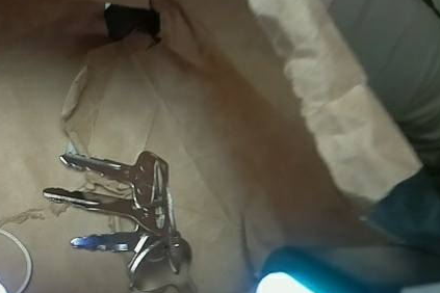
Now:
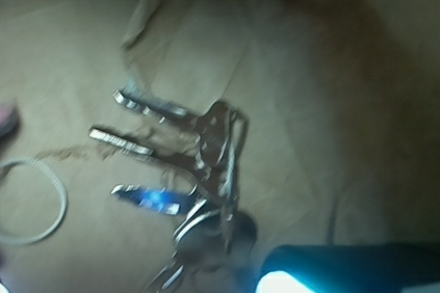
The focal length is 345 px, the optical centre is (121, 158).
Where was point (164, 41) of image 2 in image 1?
[93, 109]
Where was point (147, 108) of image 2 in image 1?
[88, 166]
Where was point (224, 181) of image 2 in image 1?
[159, 215]
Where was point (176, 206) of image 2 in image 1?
[124, 244]
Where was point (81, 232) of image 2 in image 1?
[49, 284]
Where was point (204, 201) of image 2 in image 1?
[147, 234]
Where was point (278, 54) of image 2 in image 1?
[181, 110]
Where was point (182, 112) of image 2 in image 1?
[117, 165]
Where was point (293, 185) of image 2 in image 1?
[210, 209]
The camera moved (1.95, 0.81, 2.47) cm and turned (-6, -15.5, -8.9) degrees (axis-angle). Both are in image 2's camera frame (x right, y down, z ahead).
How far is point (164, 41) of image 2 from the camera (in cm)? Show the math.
In image 1: (93, 109)
Lens distortion: small
Without the rotation = (93, 109) rotated by (6, 15.5, 8.9) degrees = (199, 74)
Disparity in x = 199 − 164 = 35 px
Pixels from centre = 199 − 121 = 78 px
Depth = (focal length × move right − pixels from centre × move ahead) ÷ disparity = (345 × 1.95 − 78 × 2.47) ÷ 35 = (672.75 − 192.66) ÷ 35 = 480.09 ÷ 35 = 13.7 cm
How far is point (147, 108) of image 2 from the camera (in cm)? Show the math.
In image 1: (88, 166)
Lens distortion: small
Without the rotation = (88, 166) rotated by (6, 15.5, 8.9) degrees = (184, 132)
Disparity in x = 184 − 147 = 37 px
Pixels from centre = 184 − 121 = 63 px
Depth = (focal length × move right − pixels from centre × move ahead) ÷ disparity = (345 × 1.95 − 63 × 2.47) ÷ 37 = (672.75 − 155.61) ÷ 37 = 517.14 ÷ 37 = 14.0 cm
